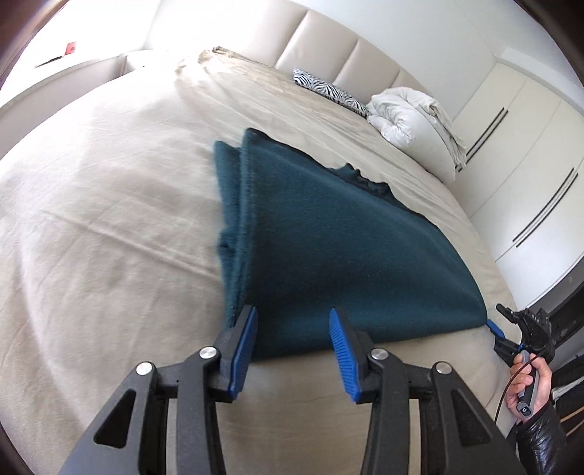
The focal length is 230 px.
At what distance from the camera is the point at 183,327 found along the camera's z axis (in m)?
0.103

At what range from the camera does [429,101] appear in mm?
872

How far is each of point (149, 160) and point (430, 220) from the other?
0.577 metres

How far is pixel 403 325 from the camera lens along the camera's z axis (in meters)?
0.185

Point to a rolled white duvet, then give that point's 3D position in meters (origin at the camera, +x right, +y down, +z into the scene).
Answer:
(409,113), at (0.647, -0.764, 0.941)

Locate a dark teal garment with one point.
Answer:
[329, 249]

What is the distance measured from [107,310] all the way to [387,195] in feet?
1.379

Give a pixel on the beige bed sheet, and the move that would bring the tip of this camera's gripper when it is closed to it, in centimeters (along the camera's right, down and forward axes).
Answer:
[110,219], offset (-12.1, -5.7, -1.9)

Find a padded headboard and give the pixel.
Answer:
[329, 40]

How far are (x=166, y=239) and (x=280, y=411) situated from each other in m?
0.123

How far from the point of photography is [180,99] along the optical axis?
0.877 feet

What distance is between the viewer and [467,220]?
920mm

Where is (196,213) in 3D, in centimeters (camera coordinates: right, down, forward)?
(-7.0, -2.9, 15.3)

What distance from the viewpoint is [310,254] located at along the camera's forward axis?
0.167 meters

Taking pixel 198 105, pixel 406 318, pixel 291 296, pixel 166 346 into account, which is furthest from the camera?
pixel 198 105

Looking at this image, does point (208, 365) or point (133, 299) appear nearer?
point (208, 365)

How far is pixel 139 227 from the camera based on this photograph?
0.122 m

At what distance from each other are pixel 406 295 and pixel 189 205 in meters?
0.216

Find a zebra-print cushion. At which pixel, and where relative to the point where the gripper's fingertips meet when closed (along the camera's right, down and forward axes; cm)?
[329,90], offset (24.0, -108.5, 103.2)

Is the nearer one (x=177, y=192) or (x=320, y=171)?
(x=177, y=192)

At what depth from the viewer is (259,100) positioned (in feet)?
1.441

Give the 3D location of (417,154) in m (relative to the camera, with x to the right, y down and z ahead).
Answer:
(0.705, -0.555, 1.038)
